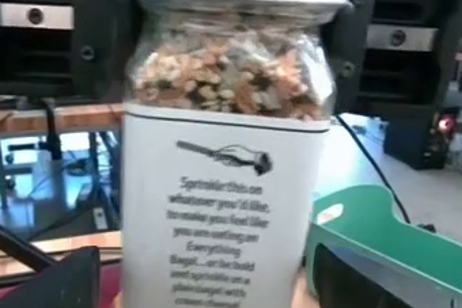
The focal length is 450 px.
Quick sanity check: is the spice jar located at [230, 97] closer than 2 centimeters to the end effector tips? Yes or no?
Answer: No.
